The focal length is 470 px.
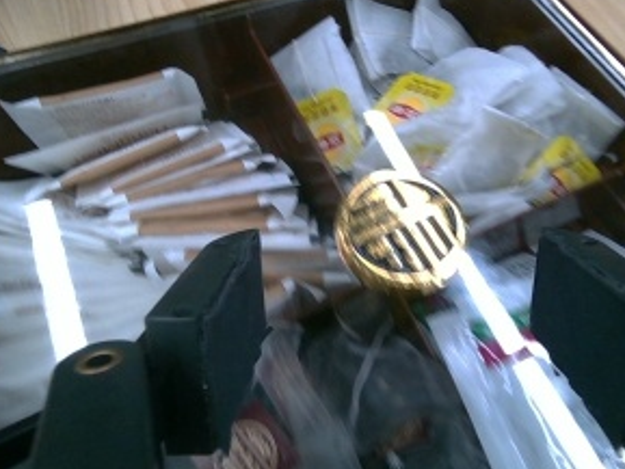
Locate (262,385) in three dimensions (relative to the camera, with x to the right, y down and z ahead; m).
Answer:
(-0.013, 0.040, 0.126)

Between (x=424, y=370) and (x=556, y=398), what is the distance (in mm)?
36

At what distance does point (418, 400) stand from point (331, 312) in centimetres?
3.5

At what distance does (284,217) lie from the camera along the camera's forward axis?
0.165 meters

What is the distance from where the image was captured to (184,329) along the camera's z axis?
0.067m

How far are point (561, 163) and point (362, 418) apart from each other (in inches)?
5.37

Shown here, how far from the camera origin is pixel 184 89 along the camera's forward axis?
18.6 centimetres

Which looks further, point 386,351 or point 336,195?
point 336,195

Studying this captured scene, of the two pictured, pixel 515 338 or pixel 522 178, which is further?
pixel 522 178

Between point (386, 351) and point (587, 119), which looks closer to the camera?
point (386, 351)

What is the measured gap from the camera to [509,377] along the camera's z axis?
0.404 ft

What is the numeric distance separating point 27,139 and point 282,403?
14.0 centimetres

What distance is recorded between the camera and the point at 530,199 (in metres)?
0.155

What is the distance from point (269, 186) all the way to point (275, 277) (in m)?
0.043

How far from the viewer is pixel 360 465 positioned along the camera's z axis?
11.6 cm

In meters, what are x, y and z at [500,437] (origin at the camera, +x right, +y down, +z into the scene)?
(0.048, 0.052, 0.117)

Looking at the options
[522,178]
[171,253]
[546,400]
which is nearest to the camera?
[546,400]

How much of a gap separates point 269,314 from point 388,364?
3.6 centimetres

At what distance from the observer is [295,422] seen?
0.120 metres

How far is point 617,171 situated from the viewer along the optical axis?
161 millimetres

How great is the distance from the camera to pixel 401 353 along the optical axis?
12.9 centimetres

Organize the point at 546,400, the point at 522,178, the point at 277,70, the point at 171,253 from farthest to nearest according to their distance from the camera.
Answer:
the point at 277,70
the point at 522,178
the point at 171,253
the point at 546,400

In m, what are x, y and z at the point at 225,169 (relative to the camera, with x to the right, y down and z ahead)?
(-0.032, -0.025, 0.181)
